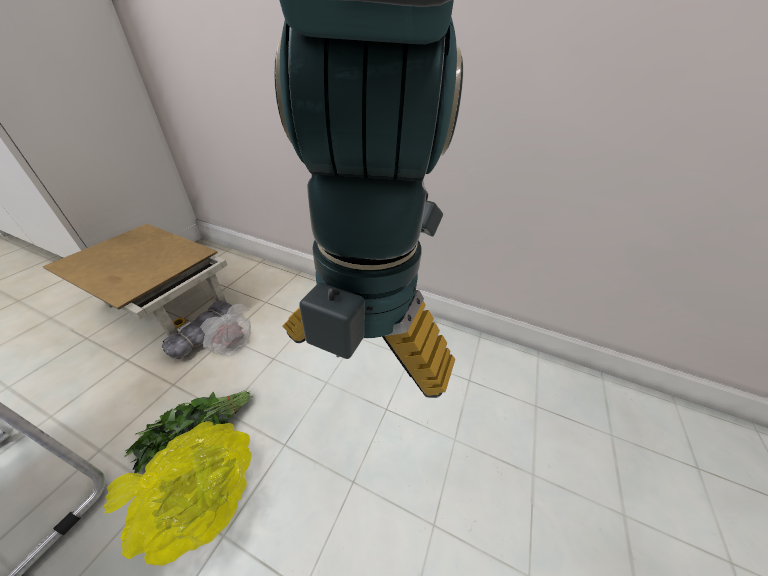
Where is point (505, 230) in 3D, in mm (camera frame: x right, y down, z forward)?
(352, -167, 860)

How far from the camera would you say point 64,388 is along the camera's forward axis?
0.85 metres

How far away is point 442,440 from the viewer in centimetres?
79.4

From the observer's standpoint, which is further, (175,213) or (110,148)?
(175,213)

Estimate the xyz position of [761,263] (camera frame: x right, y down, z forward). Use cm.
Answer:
(85.1, -5.5, 66.9)

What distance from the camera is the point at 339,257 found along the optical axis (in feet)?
0.57

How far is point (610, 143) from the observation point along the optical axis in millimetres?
654

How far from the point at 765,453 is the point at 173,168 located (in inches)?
87.14

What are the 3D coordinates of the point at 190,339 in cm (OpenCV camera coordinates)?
(-61.7, 16.4, 94.6)

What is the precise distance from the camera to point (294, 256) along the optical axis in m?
1.28

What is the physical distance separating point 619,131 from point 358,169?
30.48 inches

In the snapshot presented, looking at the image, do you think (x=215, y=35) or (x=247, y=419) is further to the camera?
(x=215, y=35)

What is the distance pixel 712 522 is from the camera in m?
0.69

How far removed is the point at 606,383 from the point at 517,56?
38.13 inches

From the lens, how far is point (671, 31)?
1.744ft

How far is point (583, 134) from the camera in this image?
26.14 inches

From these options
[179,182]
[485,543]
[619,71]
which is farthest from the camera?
[179,182]

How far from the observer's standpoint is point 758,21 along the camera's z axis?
1.607 ft

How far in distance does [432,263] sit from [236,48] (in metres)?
0.88

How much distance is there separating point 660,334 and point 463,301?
1.835 ft

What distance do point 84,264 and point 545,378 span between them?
1.53 metres

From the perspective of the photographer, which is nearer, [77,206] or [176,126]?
[77,206]

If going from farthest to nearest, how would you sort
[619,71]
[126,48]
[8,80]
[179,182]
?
[179,182]
[126,48]
[8,80]
[619,71]
